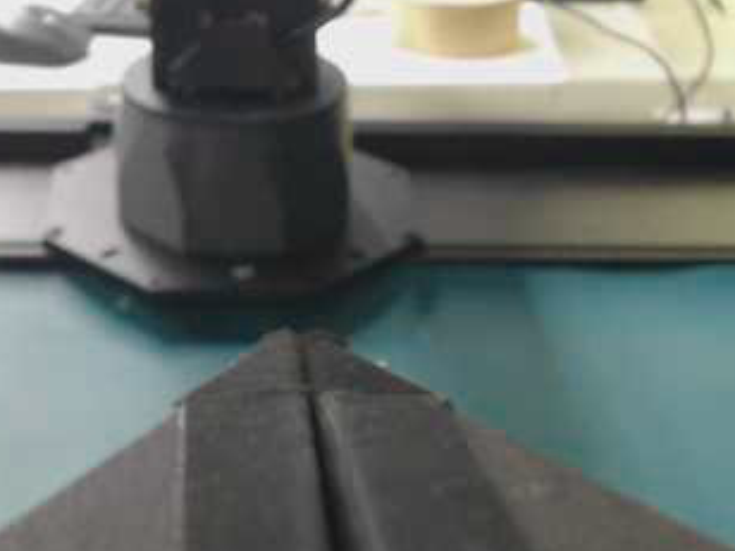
[request] Which is nearest the camera out of pixel <99, 70> and pixel <485, 208>?
[reply] Pixel <485, 208>.
[request] Which is nearest the camera out of pixel <180, 461> and pixel <301, 168>?
[reply] Pixel <180, 461>.
[request] Which is nearest the camera out of pixel <480, 273> and pixel <681, 77>?
[reply] Pixel <480, 273>.
[request] For this image, determine the depth of pixel <490, 79>.
[reply] Roughly 101.7 cm.
[request] Say how far pixel <301, 168> is from pixel <490, 79>.
[reply] Roughly 40.2 cm.
